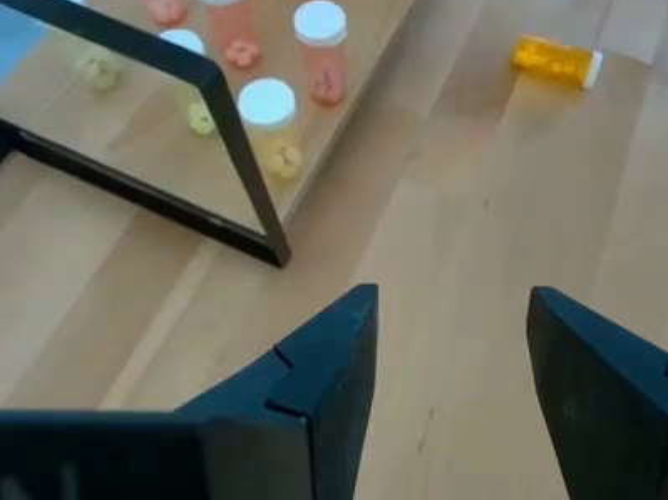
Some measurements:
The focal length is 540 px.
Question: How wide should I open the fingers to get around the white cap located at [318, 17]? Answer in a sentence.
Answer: The white cap located at [318, 17] measures 2.7 cm across.

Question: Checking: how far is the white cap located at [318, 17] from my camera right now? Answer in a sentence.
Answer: The white cap located at [318, 17] appears at a camera distance of 28.5 cm.

